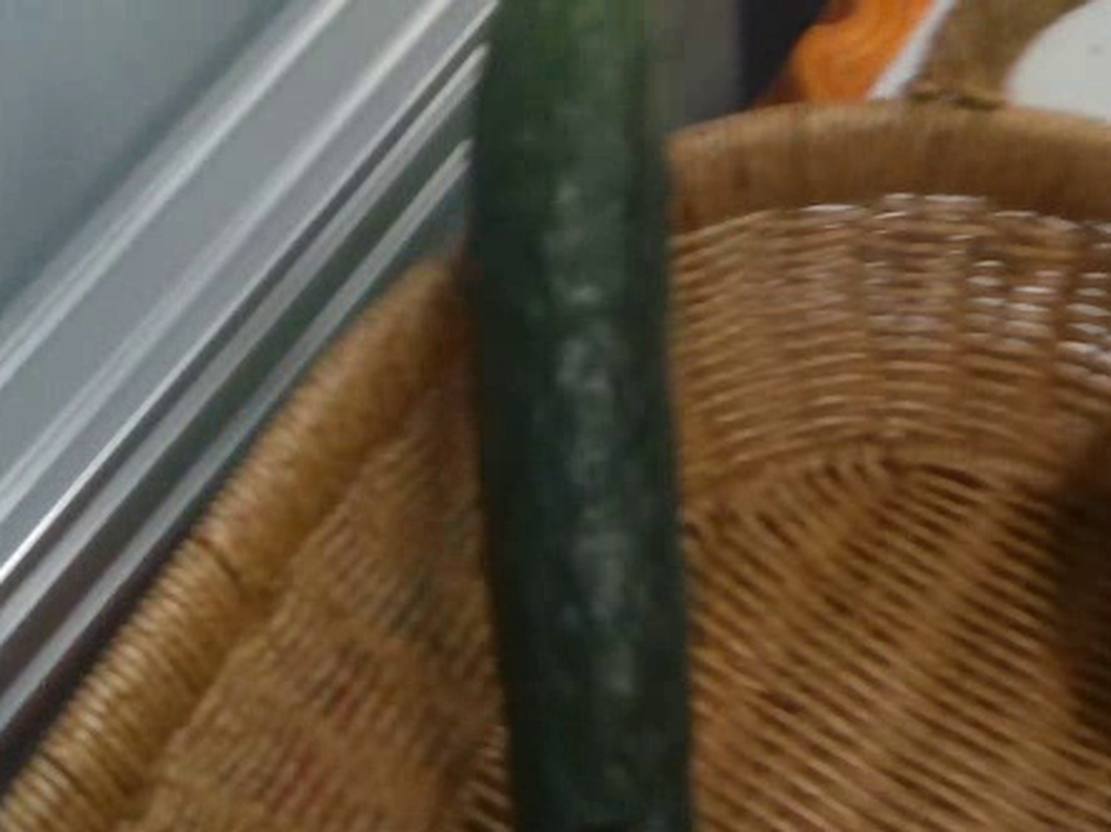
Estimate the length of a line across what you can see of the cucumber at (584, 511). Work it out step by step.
Physical span ≈ 3.4 cm
Edges: (487, 517), (677, 506)
Apparent span = √((677 − 487)² + (517 − 506)²) = 190 px
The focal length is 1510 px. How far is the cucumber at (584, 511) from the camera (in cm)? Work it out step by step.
Distance from the camera = focal length × physical span ÷ apparent span = 1510 × 3.4 ÷ 190 = 27.0 cm
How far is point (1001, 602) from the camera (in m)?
0.336
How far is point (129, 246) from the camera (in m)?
0.422
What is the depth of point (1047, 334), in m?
0.340
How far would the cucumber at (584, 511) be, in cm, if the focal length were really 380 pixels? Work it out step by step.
Distance from the camera = focal length × physical span ÷ apparent span = 380 × 3.4 ÷ 190 = 6.8 cm
